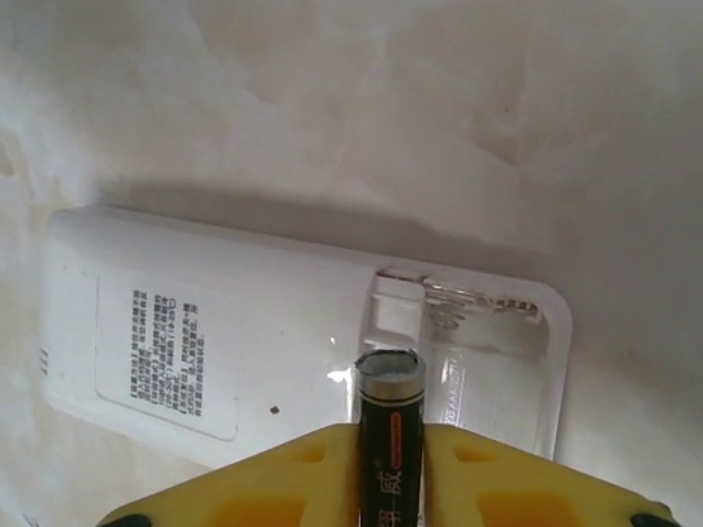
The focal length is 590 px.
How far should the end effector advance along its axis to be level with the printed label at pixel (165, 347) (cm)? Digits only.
3.8
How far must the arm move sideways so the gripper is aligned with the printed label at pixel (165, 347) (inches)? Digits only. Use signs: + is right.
-2.0
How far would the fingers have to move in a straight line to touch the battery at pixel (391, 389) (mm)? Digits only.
17
